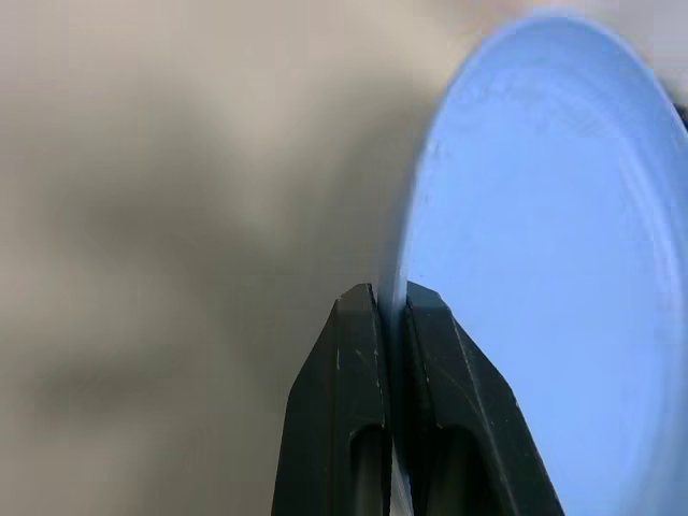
Check if pixel (460,239) is closer to camera than the blue plate at (538,270).
Options: No | Yes
Yes
i need the depth for pixel (412,401)
Options: 7 cm | 3 cm | 2 cm | 4 cm
7 cm
So how far away from us is pixel (643,370) in this picture?
Options: 9 cm | 18 cm
18 cm
Can you measure pixel (555,360) to the blue plate at (538,270) in centimetres? No need to be exact.
3 cm.
